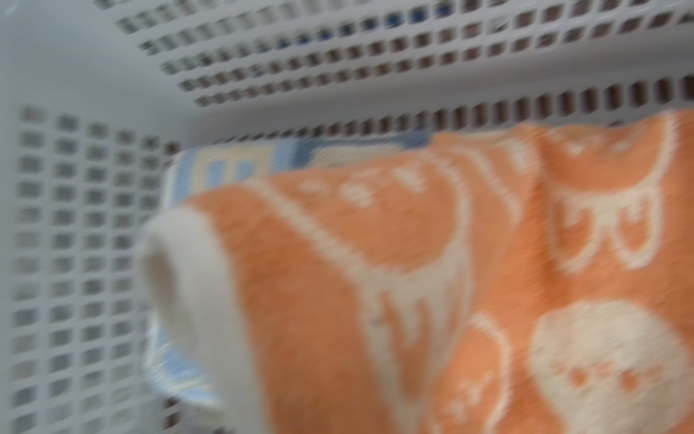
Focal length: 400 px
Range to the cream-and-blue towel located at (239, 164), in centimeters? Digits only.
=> 17.4
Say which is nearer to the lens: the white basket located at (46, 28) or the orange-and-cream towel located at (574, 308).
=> orange-and-cream towel
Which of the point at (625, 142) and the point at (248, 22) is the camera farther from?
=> point at (248, 22)
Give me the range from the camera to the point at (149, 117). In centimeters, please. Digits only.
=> 22.1
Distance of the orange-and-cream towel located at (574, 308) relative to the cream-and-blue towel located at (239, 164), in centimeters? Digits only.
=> 13.6
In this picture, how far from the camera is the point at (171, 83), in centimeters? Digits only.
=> 21.6
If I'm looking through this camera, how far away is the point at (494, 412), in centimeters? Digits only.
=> 13.0
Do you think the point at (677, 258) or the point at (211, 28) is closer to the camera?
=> point at (677, 258)
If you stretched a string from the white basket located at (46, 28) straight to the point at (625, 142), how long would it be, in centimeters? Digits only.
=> 22.6
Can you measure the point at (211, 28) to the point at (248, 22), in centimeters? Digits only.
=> 1.7
